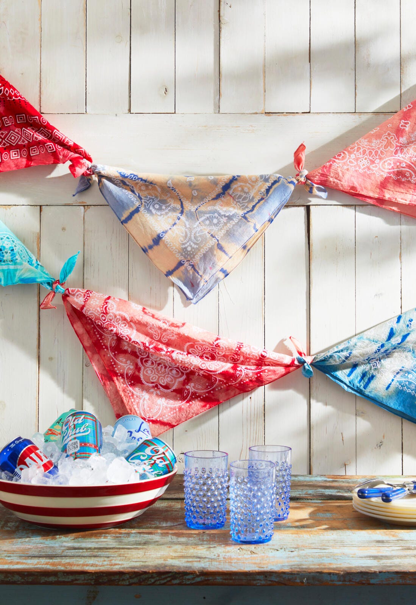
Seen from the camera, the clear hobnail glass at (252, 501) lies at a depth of 1.107 m.
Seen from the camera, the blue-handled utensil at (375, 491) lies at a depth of 1.196 m.
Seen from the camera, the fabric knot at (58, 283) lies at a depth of 1.481 m.
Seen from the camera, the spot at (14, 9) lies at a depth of 1.534 m.
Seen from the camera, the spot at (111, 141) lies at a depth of 1.523 m.
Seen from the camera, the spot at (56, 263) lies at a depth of 1.515 m.
